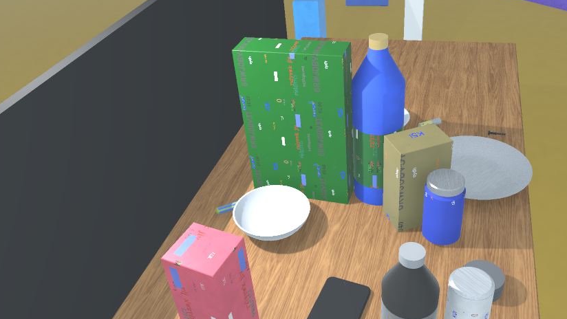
depth of the jar @ [443, 206]:
32.7 inches
farthest of the point at [159, 154] and the bottle @ [409, 292]:
the point at [159, 154]
the bowl @ [271, 212] depth:
38.9 inches
the point at [290, 178] camera depth:
39.4 inches
